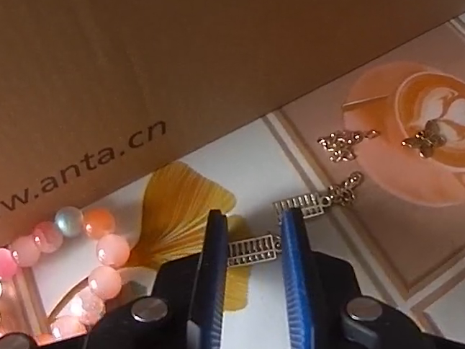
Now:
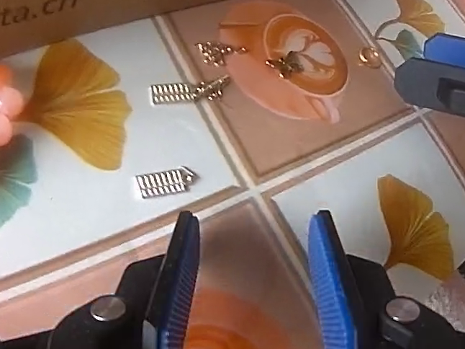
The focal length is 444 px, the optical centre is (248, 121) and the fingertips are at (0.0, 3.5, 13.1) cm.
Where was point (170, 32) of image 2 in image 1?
[286, 131]
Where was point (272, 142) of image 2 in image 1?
[420, 242]
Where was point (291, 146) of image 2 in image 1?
[443, 241]
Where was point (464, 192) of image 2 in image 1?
out of view
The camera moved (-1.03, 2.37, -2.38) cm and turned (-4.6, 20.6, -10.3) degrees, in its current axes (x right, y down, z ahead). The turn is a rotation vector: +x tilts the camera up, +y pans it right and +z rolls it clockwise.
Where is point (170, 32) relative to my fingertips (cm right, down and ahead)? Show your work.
Match in image 1: (286, 131)
Lens distortion: small
With the camera's turn undone = (286, 131) rotated by (4.6, -20.6, 10.3) degrees = (125, 87)
Shift in y = 87 - 32 = 55 px
Pixels from centre = 87 - 121 = -34 px
Depth = (focal length * move down - pixels from centre * move ahead) / shift = (444 * 2.37 - (-34) * (-2.38)) / 55 = (1052.28 - 80.92) / 55 = 971.36 / 55 = 17.7 cm
Right of the camera = (x - centre x) * depth / focal length = (170 - 248) * 17.7 / 444 = -3.1 cm
Down from the camera = (y - centre y) * depth / focal length = (32 - 121) * 17.7 / 444 = -3.5 cm
Offset = (right, down, depth) - fingertips = (-3.1, -3.5, 17.7) - (0.0, 3.5, 13.1) = (-3.1, -7.0, 4.6) cm
Between the fingers? no
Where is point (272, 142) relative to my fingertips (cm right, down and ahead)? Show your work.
Match in image 1: (420, 242)
Lens distortion: too large to triangulate
Depth ~ 16.2 cm
Right of the camera = (x - centre x) * depth / focal length = (272 - 248) * 16.2 / 444 = 0.9 cm
Down from the camera = (y - centre y) * depth / focal length = (142 - 121) * 16.2 / 444 = 0.8 cm
Offset = (right, down, depth) - fingertips = (0.9, 0.8, 16.2) - (0.0, 3.5, 13.1) = (0.9, -2.7, 3.1) cm
Between the fingers? no
